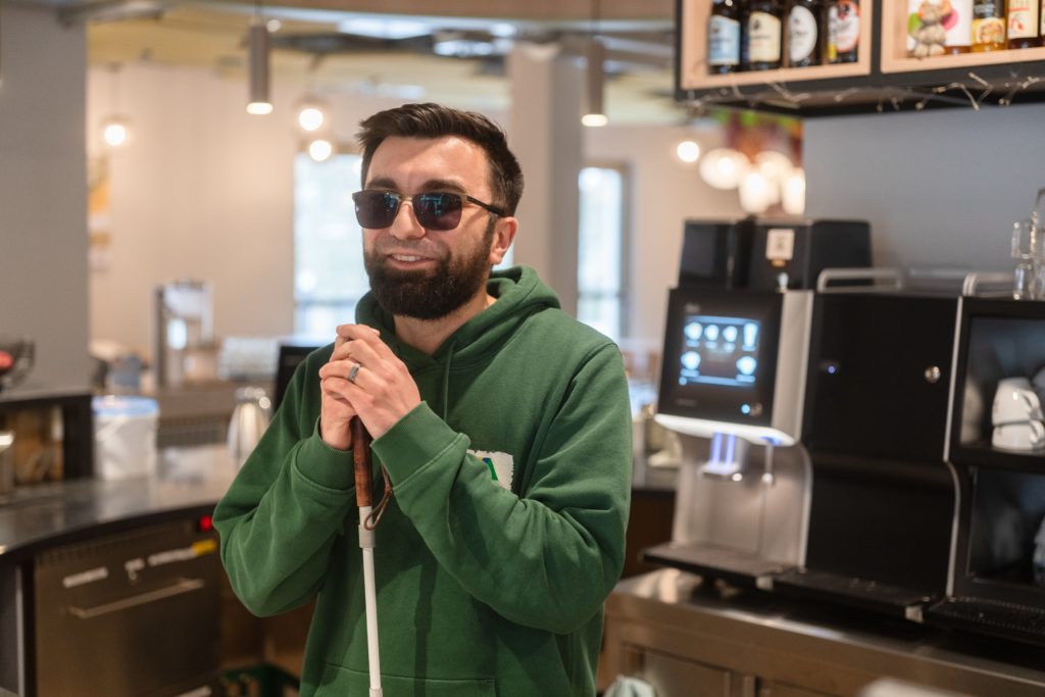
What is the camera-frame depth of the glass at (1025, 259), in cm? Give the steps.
Edge pixels: (1024, 219), (1022, 299)
True size across the view ≈ 13.7 cm
Size in the image = √((1024 - 1022)² + (299 - 219)²) = 80 px
Focal length ≈ 1450 px
Distance = focal length · true size / size in the image = 1450 · 13.7 / 80 = 248.3 cm
